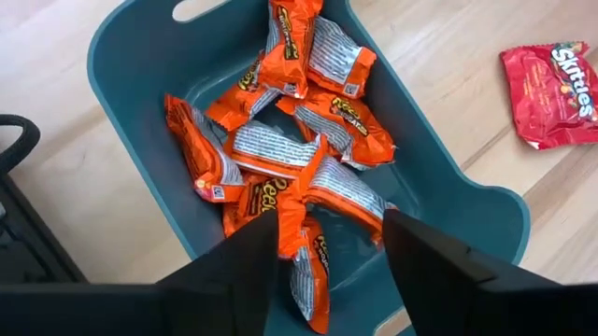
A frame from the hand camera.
In the horizontal range covered by the red pack at (x=553, y=79) and the orange candy packet at (x=333, y=115), is the red pack at (x=553, y=79) at the right or left end?
Answer: right
If only the gripper can be moved, which way, right or left, should it go in the camera image to line up with the red pack at (x=553, y=79)?
Answer: right
